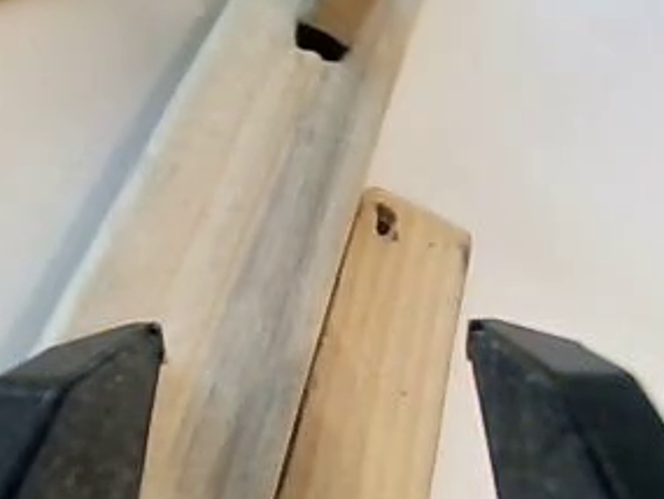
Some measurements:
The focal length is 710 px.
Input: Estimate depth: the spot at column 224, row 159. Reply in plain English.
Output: The camera is 12.9 cm from the spot at column 224, row 159.
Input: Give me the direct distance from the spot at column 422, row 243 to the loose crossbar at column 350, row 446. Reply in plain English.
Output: Straight line: 4.8 cm.
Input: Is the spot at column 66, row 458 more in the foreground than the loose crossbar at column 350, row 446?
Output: yes
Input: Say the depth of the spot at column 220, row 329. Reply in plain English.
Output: Depth: 11.3 cm.
